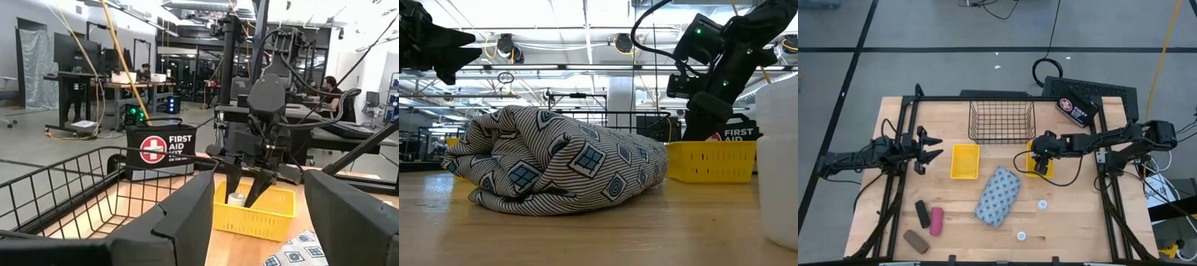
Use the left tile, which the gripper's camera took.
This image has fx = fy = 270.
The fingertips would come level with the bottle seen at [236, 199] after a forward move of 32cm.
